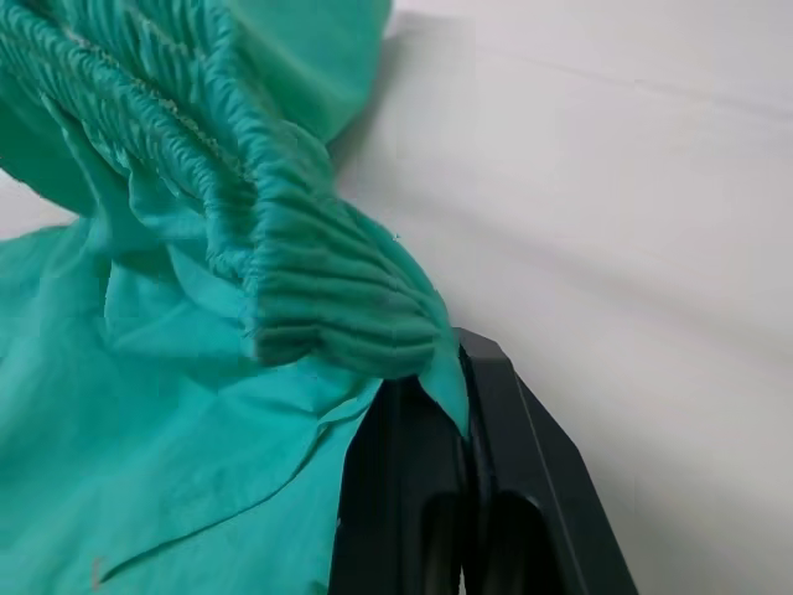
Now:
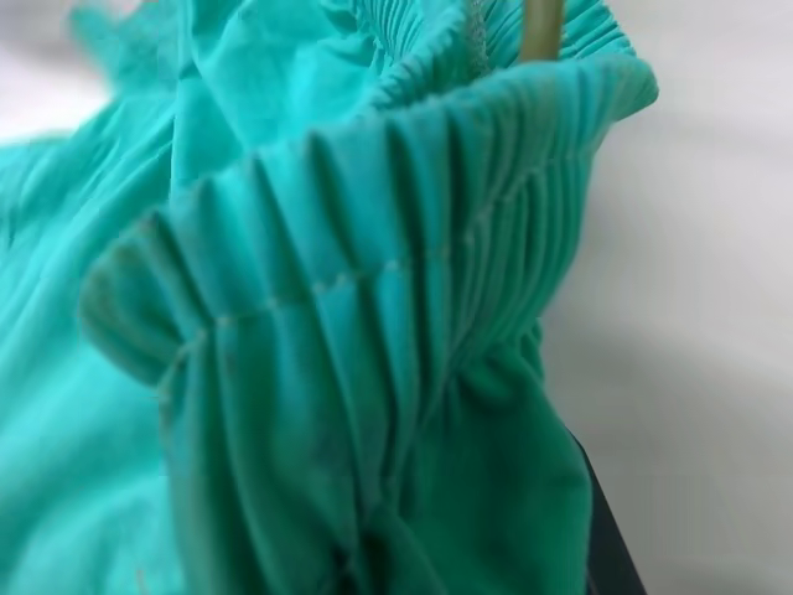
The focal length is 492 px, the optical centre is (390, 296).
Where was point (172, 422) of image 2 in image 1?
moved
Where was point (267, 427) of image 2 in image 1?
moved
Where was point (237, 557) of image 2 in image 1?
on the gripper
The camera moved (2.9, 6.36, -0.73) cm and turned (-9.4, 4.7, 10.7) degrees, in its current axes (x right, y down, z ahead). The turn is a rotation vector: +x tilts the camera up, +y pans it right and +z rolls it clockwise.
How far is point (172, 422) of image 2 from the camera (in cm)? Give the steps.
Match in image 1: it moved, so can't triangulate
Depth ≈ 6.5 cm
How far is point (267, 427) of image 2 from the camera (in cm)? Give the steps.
Match in image 1: it moved, so can't triangulate
Depth ≈ 6.2 cm
